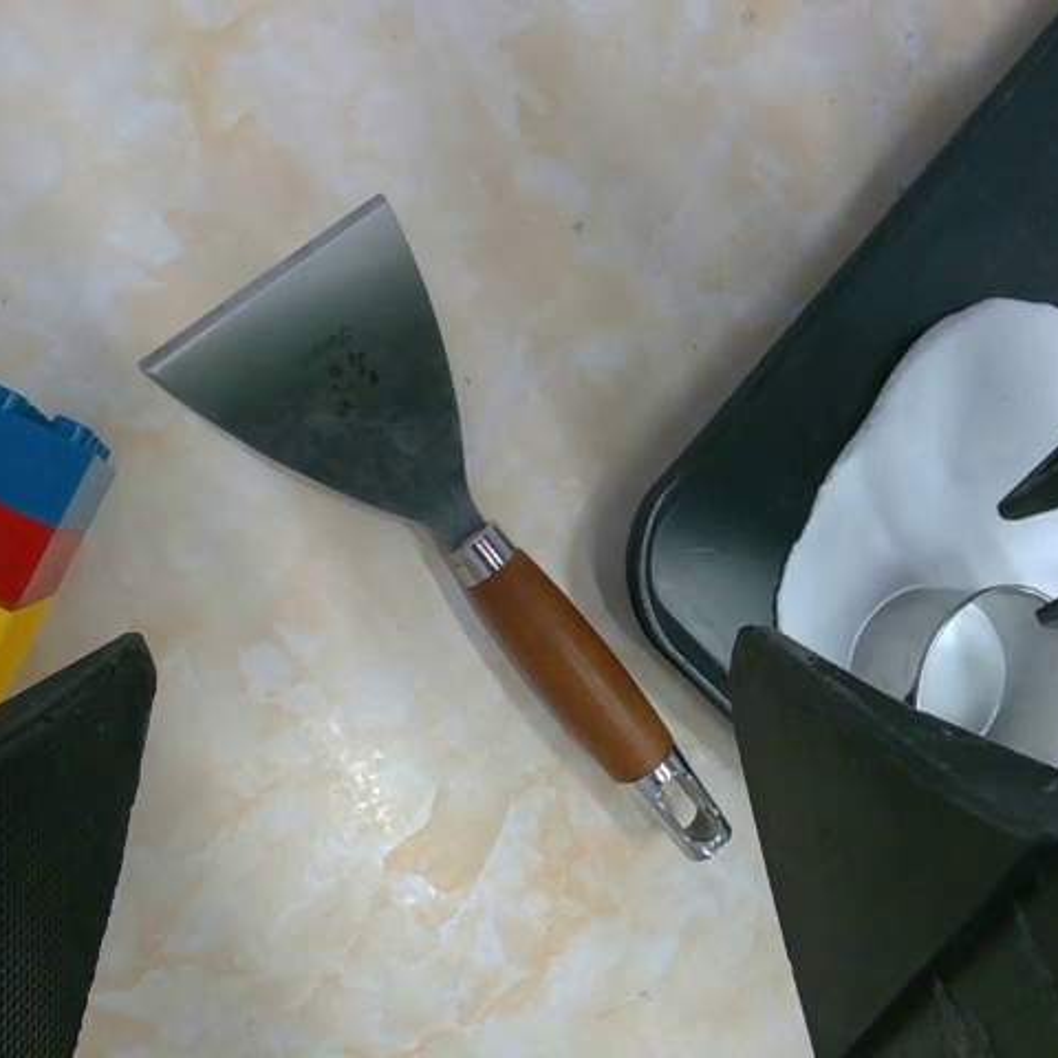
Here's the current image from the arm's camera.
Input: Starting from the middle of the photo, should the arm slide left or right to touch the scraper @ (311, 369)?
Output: left
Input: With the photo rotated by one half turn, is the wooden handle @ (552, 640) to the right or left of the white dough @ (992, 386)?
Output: right
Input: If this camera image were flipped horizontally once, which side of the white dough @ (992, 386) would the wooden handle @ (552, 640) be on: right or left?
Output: right
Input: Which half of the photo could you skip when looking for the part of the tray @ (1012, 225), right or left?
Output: left
